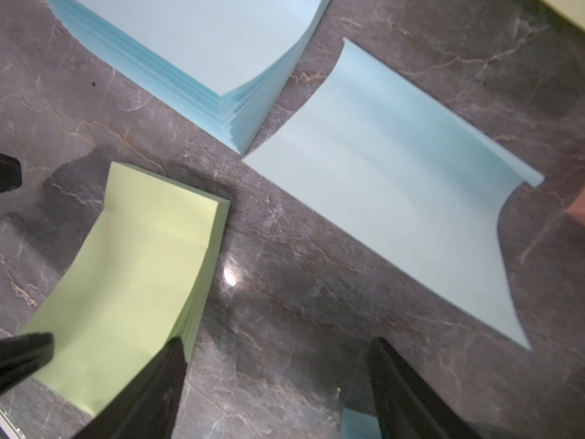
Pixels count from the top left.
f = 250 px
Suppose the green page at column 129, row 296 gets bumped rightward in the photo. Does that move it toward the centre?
yes

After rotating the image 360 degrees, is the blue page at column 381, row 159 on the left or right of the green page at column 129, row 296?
right

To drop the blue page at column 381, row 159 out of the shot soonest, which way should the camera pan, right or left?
left

